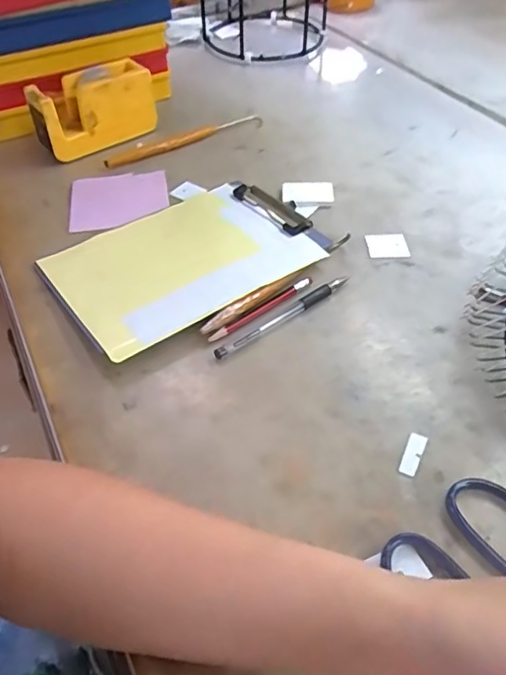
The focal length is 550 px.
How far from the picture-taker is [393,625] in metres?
0.211

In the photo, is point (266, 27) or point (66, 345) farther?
point (266, 27)

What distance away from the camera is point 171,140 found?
1.967ft

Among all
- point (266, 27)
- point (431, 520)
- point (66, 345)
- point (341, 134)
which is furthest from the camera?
point (266, 27)

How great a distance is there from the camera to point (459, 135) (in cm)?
63.0

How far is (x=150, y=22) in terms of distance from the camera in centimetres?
60.3

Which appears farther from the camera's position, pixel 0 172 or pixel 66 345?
pixel 0 172

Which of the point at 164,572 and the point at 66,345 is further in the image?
the point at 66,345

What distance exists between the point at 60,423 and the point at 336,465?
0.182 metres

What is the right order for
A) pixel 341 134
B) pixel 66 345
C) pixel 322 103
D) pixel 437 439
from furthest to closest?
pixel 322 103
pixel 341 134
pixel 66 345
pixel 437 439

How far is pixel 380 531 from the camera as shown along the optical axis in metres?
0.319

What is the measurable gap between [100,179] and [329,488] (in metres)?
0.384

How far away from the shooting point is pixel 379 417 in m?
0.373

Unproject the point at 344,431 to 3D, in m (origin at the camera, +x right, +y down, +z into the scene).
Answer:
(0.060, 0.062, 0.365)

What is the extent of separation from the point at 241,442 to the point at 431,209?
320 millimetres

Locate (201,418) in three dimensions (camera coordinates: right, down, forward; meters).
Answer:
(-0.035, 0.054, 0.370)

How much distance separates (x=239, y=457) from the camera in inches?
13.72

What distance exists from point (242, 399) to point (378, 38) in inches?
31.41

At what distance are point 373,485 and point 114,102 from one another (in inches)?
18.56

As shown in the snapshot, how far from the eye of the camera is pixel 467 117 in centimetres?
65.8

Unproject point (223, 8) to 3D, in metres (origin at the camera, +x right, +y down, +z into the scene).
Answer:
(-0.048, -0.546, 0.885)

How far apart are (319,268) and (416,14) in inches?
28.50

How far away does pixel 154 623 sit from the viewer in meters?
0.238
